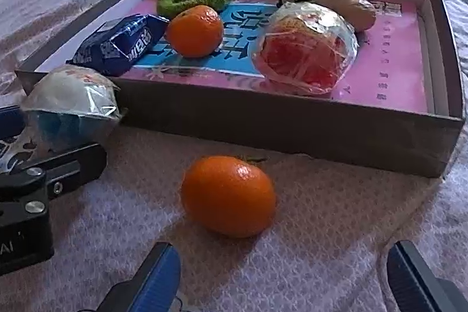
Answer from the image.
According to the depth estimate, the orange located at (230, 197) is 133 millimetres from the camera.
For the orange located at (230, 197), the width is 39 millimetres.
